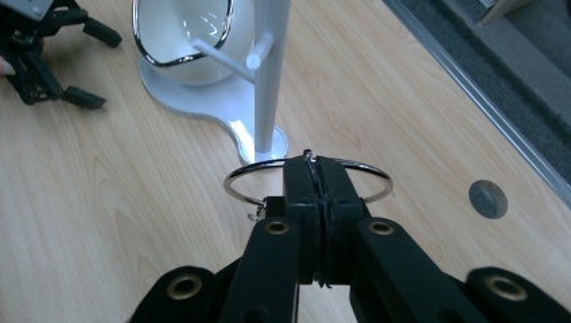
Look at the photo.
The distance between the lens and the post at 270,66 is 198 mm.
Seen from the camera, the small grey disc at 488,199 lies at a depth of 368 mm.
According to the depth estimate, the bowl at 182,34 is 363 mm from the camera.
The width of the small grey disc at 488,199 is 50 mm.
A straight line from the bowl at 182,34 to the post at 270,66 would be 224 mm long.
